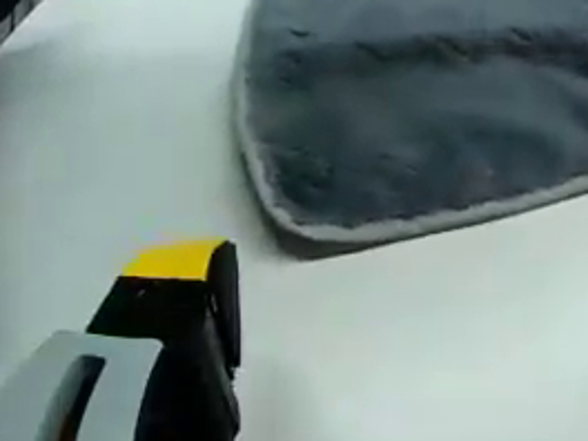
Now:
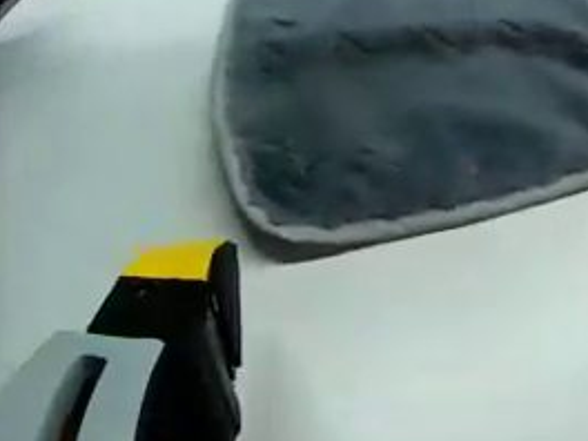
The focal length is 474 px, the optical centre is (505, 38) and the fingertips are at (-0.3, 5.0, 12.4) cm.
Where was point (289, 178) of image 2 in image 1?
[310, 180]
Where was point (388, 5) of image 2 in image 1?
[400, 15]
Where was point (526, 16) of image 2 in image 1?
[535, 26]
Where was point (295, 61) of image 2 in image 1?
[312, 70]
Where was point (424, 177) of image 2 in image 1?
[440, 179]
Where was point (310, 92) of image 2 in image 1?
[328, 100]
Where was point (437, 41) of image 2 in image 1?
[450, 50]
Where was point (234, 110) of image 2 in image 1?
[256, 117]
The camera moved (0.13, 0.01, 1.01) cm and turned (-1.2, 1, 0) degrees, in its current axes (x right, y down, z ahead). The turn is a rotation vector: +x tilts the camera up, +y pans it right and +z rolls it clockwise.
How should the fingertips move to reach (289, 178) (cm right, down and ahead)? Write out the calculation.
Match in image 1: (310, 180)
Lens distortion: too large to triangulate
Depth ~ 17.3 cm
Right of the camera ~ -8.9 cm
Down from the camera ~ 5.7 cm
Offset = (right, down, depth) - fingertips = (-8.9, 5.7, 17.3) - (-0.3, 5.0, 12.4) = (-8.6, 0.7, 4.9) cm
Between the fingers? no
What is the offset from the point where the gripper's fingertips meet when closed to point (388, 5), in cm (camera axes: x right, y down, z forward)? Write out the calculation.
Match in image 1: (400, 15)
Lens distortion: small
Without the rotation = (400, 15) rotated by (1.2, -1, 0) degrees = (391, 5)
Parallax in x = 391 - 388 = 3 px, too small to triangulate
Depth ~ 33.0 cm
Right of the camera ~ -8.4 cm
Down from the camera ~ -2.4 cm
Offset = (right, down, depth) - fingertips = (-8.4, -2.4, 33.0) - (-0.3, 5.0, 12.4) = (-8.1, -7.4, 20.6) cm
Between the fingers? no
